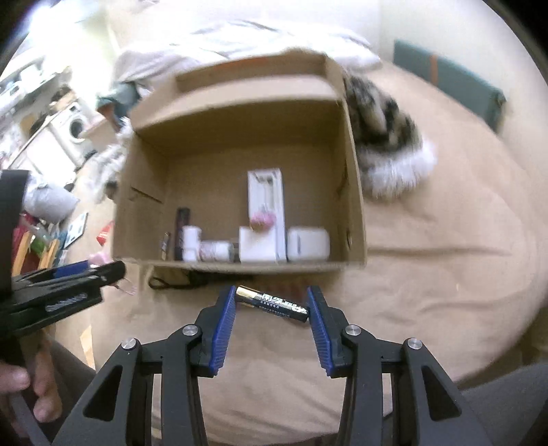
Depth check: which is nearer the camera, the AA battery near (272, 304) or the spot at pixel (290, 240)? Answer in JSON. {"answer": "AA battery near (272, 304)"}
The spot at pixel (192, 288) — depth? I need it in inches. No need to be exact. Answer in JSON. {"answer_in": 11}
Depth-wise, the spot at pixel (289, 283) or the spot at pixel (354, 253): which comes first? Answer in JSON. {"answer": "spot at pixel (354, 253)"}
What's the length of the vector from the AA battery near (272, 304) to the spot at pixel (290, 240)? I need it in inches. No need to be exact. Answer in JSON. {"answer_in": 6}
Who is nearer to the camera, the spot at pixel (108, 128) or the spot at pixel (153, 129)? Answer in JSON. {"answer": "spot at pixel (153, 129)"}
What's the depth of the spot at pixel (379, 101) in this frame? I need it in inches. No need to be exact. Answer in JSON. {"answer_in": 11}
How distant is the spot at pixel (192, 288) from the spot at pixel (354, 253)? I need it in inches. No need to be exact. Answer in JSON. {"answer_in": 8}
